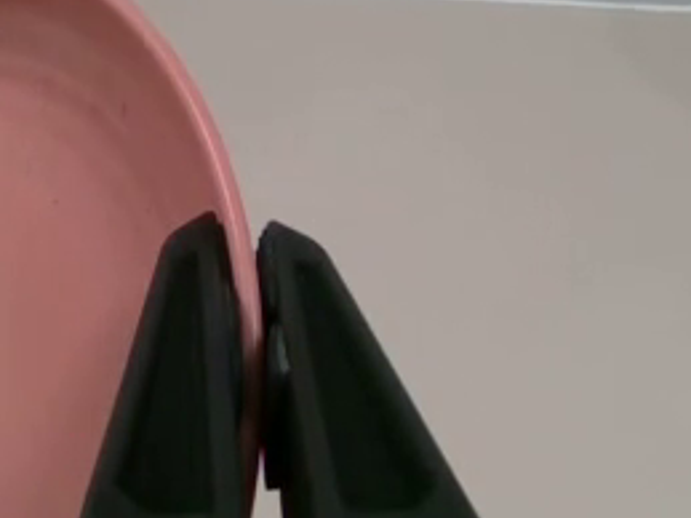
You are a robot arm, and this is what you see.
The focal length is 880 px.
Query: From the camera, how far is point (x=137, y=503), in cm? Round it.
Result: 8 cm
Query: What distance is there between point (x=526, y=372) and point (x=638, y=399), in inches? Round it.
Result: 2 in
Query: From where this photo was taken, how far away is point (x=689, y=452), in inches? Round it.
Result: 16 in
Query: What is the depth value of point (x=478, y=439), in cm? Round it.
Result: 42 cm
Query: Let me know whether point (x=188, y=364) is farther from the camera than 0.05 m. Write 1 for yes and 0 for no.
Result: 1
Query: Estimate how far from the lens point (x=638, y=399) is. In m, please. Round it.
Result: 0.44 m
